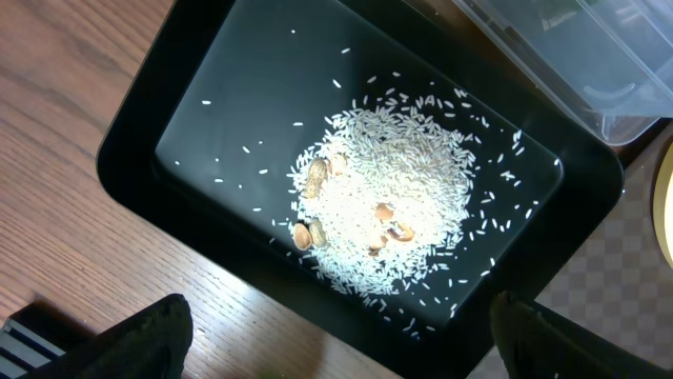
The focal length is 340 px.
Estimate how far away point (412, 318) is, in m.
0.26
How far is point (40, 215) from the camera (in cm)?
25.5
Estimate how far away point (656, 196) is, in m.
0.23
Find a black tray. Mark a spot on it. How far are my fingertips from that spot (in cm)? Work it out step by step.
Where the fingertips would meet: pixel (335, 311), depth ≈ 9.5 cm
Black tray: pixel (210, 116), depth ≈ 23.4 cm
Ahead = object depth - fingertip depth = 23.4 - 9.5 = 13.9 cm
Right of the fingertips ≈ -8.7 cm
Down from the fingertips ≈ -8.4 cm
Straight-line distance = √(ahead² + right² + down²) = √(13.9² + (-8.7)² + (-8.4)²) = 18.4 cm
